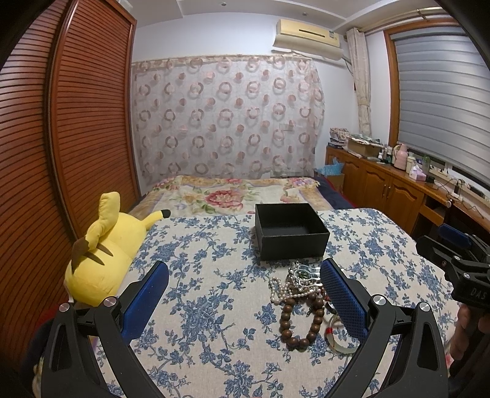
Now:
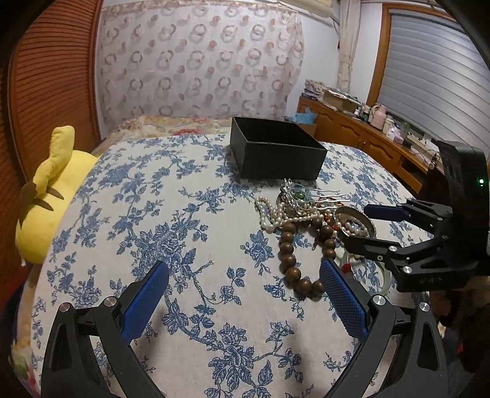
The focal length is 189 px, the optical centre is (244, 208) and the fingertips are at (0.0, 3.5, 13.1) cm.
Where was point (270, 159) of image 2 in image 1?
[282, 247]
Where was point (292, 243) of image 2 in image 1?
[290, 312]
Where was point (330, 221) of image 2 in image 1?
[325, 294]
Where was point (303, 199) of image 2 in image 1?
[306, 277]
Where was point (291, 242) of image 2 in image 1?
[289, 312]
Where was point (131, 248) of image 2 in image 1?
[180, 311]
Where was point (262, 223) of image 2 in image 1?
[271, 298]
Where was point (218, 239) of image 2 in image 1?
[240, 309]
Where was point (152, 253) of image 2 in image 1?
[195, 316]
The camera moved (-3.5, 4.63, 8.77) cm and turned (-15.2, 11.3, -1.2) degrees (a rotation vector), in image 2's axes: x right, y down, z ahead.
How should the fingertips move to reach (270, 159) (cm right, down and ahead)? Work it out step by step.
Match in image 1: (282, 247)
Lens distortion: too large to triangulate
Depth ≈ 24.8 cm
Right of the camera ≈ 3.4 cm
Down from the camera ≈ -6.6 cm
Offset = (right, down, depth) − fingertips = (3.4, -6.6, 24.8) − (0.0, 3.5, 13.1) = (3.4, -10.1, 11.7) cm
Between the fingers? no
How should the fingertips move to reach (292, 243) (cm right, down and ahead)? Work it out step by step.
Match in image 1: (290, 312)
Lens distortion: too large to triangulate
Depth ≈ 18.4 cm
Right of the camera ≈ 4.8 cm
Down from the camera ≈ 3.5 cm
Offset = (right, down, depth) − fingertips = (4.8, 3.5, 18.4) − (0.0, 3.5, 13.1) = (4.8, 0.0, 5.3) cm
Between the fingers? no
